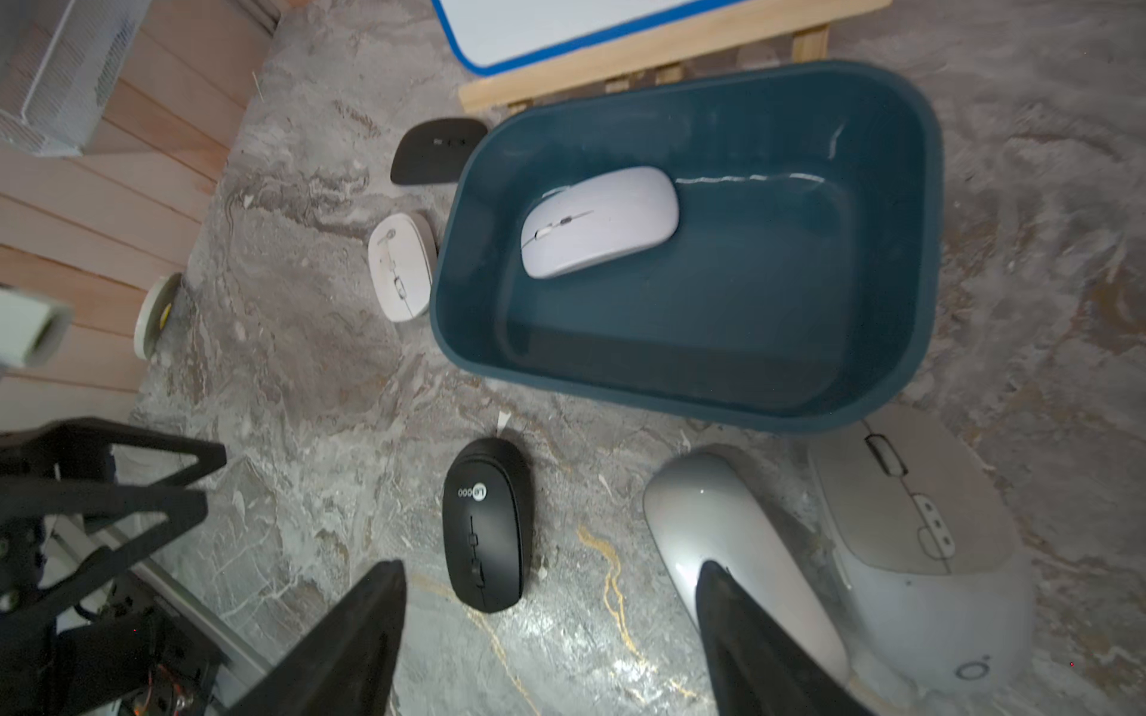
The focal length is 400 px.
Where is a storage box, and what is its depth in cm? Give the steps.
Position in the image: (651, 397)
Opposite edges: (447, 224), (939, 254)
Apparent size = √((939 − 447)² + (254 − 224)²) = 493 px
True size ≈ 25.1 cm
Distance from the camera = focal length × true size / apparent size = 400 × 25.1 / 493 = 20.4 cm
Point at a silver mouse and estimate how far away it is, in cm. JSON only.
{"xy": [713, 515], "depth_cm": 20.5}
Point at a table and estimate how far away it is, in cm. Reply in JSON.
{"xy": [311, 371], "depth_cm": 39.2}
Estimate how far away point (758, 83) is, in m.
0.202
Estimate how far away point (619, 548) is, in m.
0.238
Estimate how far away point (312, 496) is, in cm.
35.2
